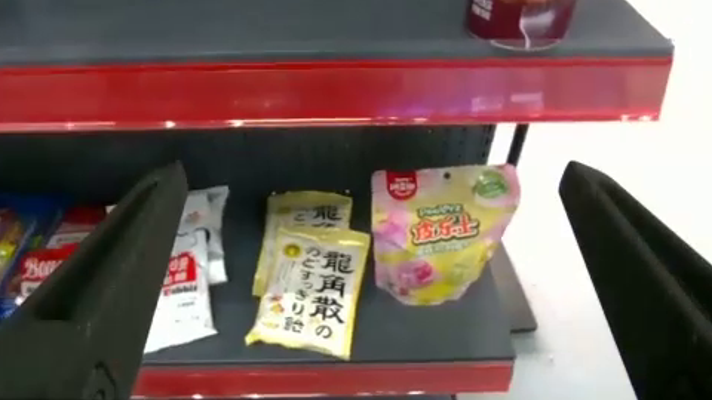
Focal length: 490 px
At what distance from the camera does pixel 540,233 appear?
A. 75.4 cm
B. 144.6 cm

B

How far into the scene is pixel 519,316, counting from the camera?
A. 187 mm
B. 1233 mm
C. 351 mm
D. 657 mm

B

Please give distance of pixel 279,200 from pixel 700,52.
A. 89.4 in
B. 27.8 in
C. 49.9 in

A

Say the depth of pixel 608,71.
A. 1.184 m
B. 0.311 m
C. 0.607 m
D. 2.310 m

B

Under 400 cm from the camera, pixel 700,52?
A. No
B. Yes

B

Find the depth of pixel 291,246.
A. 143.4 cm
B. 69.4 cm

B

